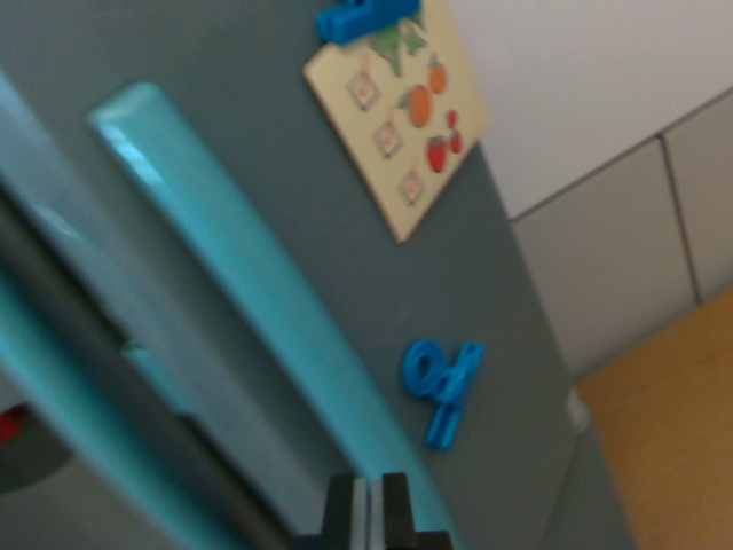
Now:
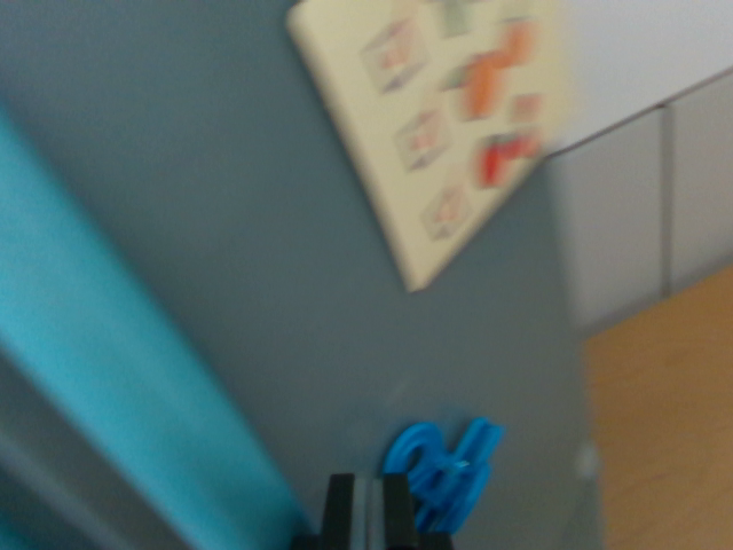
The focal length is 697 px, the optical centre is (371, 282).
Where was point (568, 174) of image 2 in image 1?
[581, 203]
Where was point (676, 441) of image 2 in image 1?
[710, 425]
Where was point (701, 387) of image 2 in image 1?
[731, 377]
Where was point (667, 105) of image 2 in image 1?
[662, 136]
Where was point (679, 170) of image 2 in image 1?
[685, 190]
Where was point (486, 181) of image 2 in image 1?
[434, 168]
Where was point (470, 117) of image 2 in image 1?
[416, 125]
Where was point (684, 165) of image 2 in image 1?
[689, 186]
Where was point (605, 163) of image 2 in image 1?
[613, 190]
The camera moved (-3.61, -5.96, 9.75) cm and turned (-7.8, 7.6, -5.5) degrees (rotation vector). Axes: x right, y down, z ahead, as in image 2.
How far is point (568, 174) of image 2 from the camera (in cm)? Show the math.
Same point in image 1: (581, 203)
Lens distortion: small
Without the rotation = (581, 203) rotated by (7.8, -7.6, 5.5) degrees = (498, 125)
Shift in x = 498 - 568 = -70 px
Pixels from centre = 498 - 371 = 127 px
Depth = (focal length × move right - pixels from centre × move ahead) / shift = (697 × (-3.61) - 127 × 9.75) / (-70) = (-2516.17 - 1238.25) / (-70) = -3754.42 / (-70) = 53.6 cm
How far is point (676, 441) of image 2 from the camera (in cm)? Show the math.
Same point in image 1: (710, 425)
Lens distortion: small
Without the rotation = (710, 425) rotated by (7.8, -7.6, 5.5) degrees = (587, 349)
Shift in y = 349 - 441 = -92 px
Pixels from centre = 349 - 282 = 67 px
Depth = (focal length × move down - pixels from centre × move ahead) / shift = (697 × (-5.96) - 67 × 9.75) / (-92) = (-4154.12 - 653.25) / (-92) = -4807.37 / (-92) = 52.3 cm
